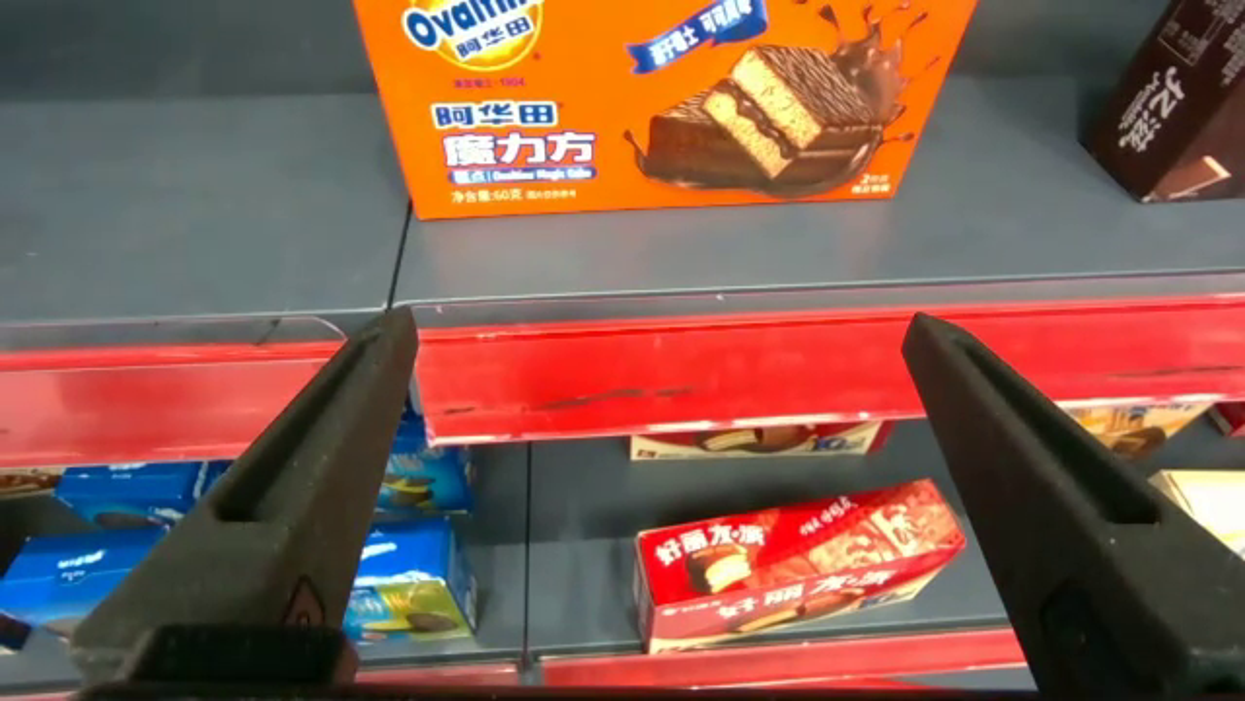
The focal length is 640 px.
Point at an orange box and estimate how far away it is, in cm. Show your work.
Position in the image: (662, 98)
Edge pixels: (384, 110), (930, 110)
Size in the image = 930 − 384 = 546 px
Physical size ≈ 17.3 cm
Distance = focal length × physical size / size in the image = 640 × 17.3 / 546 = 20.3 cm
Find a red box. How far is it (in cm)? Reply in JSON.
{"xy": [798, 565], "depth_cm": 44.0}
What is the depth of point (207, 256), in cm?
21.4
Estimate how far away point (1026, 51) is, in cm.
29.3
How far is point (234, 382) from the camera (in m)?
0.201
